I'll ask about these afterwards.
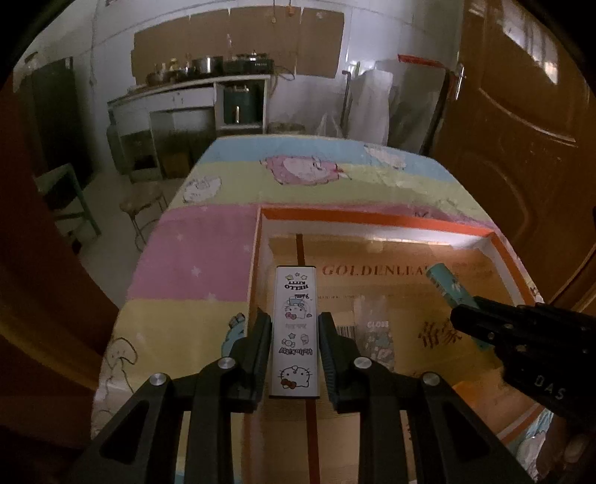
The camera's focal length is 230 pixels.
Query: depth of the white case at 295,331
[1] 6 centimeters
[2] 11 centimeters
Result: 2
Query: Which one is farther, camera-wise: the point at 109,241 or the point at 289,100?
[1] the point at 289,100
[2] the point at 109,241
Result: 1
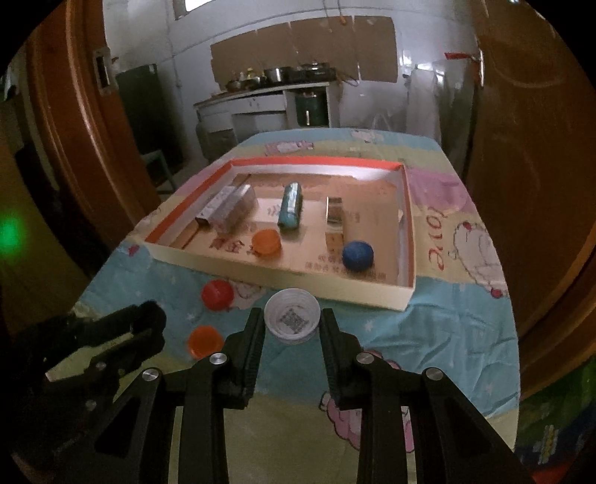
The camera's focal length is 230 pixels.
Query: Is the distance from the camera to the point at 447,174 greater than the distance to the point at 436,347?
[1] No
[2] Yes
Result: 2
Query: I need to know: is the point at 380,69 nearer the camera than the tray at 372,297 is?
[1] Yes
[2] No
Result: 2
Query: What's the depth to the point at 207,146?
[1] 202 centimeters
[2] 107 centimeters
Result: 1
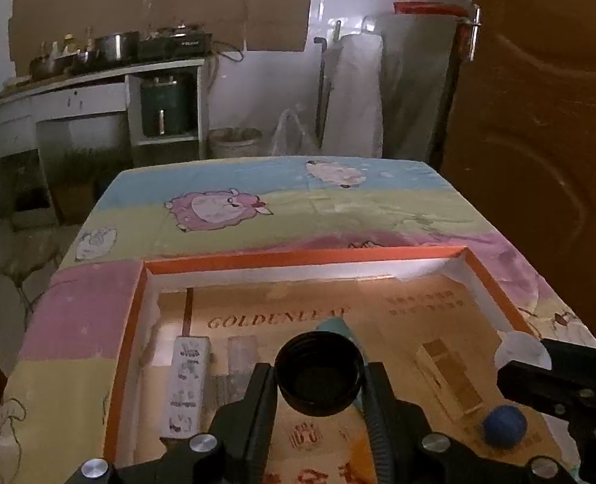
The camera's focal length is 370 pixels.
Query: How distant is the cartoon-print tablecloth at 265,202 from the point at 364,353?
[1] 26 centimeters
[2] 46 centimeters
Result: 1
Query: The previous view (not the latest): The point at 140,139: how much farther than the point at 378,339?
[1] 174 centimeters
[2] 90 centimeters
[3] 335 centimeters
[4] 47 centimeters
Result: 1
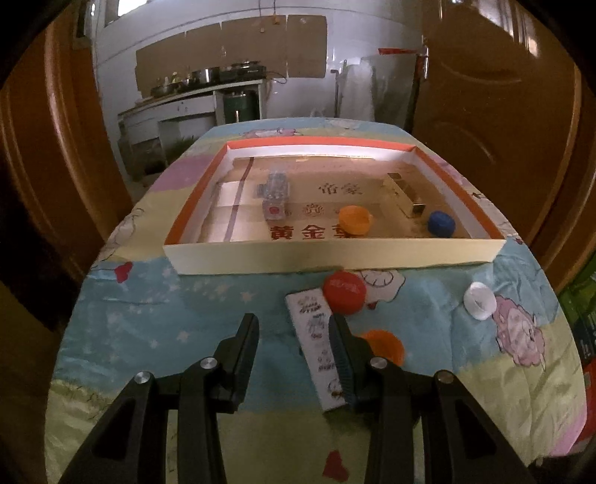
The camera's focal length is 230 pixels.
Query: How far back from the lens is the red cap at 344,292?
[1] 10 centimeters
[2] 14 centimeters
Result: 2
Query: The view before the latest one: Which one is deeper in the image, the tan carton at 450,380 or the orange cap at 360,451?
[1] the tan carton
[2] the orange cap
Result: 1
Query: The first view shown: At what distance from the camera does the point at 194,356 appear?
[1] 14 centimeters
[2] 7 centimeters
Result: 1
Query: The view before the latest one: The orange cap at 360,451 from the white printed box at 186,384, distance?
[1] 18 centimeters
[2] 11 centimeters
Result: 2
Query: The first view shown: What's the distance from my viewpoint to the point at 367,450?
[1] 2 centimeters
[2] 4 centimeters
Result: 2
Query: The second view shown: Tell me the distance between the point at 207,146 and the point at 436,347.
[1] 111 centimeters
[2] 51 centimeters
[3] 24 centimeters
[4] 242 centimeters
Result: 4
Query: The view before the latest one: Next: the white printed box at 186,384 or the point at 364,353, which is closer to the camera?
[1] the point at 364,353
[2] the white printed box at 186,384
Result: 2
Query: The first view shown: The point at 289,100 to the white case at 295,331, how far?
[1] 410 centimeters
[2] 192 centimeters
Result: 2
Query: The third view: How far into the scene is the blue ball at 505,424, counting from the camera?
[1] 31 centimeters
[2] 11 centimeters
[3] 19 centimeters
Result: 3
